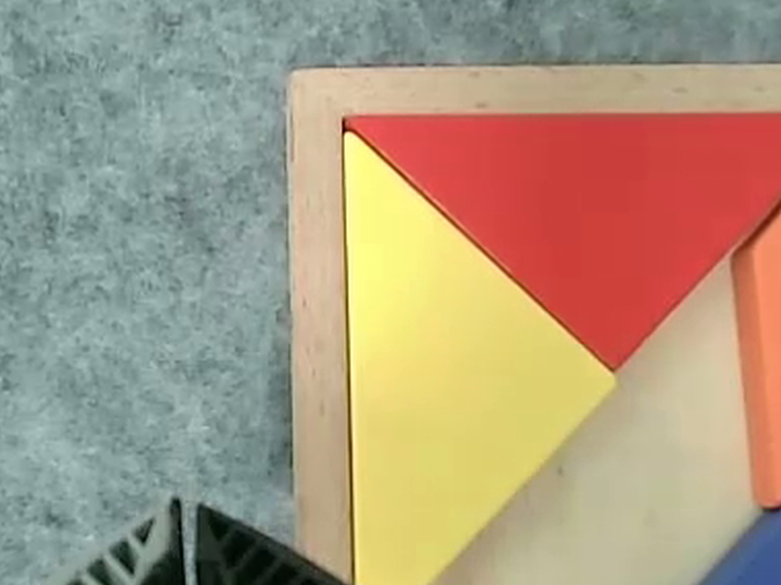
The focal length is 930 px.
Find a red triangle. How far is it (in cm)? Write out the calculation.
Pixel: (606, 213)
Opposite edges: (599, 114), (599, 357)
Size in pixels = 357 - 114 = 243 px
True size ~ 4.6 cm
Depth = focal length * true size / size in pixels = 930 * 4.6 / 243 = 17.6 cm
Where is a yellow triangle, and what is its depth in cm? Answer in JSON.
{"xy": [470, 384], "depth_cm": 16.9}
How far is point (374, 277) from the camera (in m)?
0.17
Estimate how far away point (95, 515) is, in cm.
17.7
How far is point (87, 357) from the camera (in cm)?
17.9
